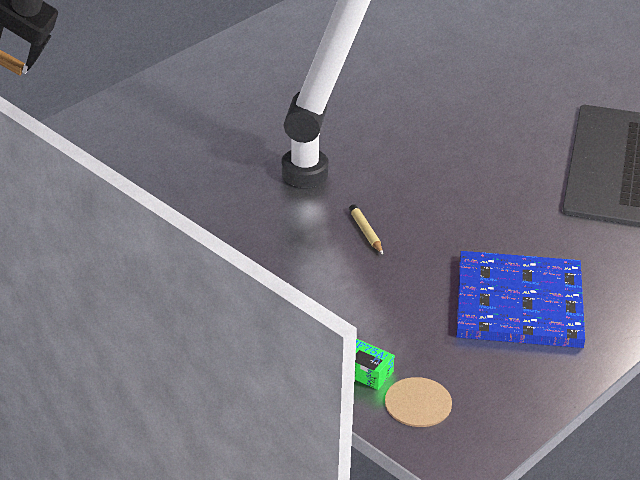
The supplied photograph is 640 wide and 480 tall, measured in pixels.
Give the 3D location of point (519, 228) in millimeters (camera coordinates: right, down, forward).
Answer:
(345, -20, 2484)

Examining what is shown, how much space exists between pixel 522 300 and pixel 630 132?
21.78 inches

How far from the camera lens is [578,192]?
2548 mm

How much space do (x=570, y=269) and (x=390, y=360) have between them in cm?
38.8

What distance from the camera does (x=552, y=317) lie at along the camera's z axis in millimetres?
2277

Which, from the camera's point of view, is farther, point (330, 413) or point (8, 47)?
point (8, 47)

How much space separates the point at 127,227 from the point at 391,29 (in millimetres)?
1405

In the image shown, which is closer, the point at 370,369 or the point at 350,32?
the point at 370,369

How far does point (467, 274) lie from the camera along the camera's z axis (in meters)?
2.35

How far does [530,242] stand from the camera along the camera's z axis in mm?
2455

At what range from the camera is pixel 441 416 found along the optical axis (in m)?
2.13

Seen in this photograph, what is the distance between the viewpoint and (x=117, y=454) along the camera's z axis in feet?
6.65

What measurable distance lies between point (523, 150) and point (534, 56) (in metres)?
0.34

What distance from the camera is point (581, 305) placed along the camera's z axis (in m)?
2.30

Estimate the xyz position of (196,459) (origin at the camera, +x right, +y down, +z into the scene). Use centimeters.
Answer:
(-16.0, 28.4, 186.0)

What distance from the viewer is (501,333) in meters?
2.25

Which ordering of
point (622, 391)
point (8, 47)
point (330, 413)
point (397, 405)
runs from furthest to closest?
point (8, 47) → point (622, 391) → point (397, 405) → point (330, 413)
